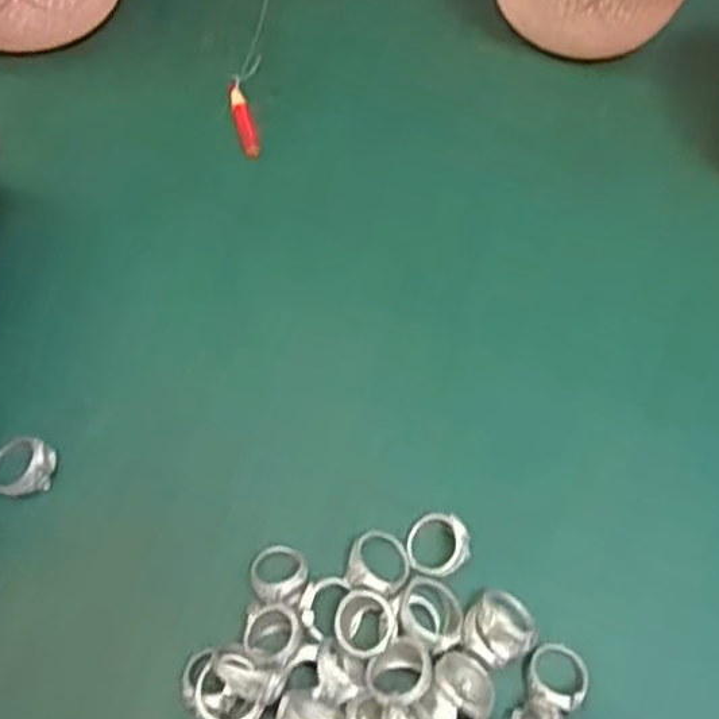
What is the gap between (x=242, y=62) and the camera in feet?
1.580

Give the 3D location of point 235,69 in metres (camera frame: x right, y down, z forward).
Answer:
(-0.074, -0.174, 0.478)

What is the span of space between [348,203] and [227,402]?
12.0cm

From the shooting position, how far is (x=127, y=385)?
1.243 feet

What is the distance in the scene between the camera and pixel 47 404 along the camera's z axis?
373mm

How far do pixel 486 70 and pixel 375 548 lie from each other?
0.283 metres

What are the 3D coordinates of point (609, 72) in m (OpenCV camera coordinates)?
(0.154, -0.178, 0.486)

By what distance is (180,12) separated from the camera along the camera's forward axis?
502mm

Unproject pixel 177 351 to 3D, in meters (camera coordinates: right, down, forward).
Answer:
(-0.083, -0.006, 0.386)

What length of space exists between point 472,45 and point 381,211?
14.6 cm

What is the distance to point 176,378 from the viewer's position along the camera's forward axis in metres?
0.381

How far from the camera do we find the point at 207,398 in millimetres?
377

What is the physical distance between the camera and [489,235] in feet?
1.345

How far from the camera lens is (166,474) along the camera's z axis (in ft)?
1.198

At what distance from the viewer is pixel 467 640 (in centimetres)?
33.2

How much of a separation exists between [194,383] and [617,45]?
1.038 feet
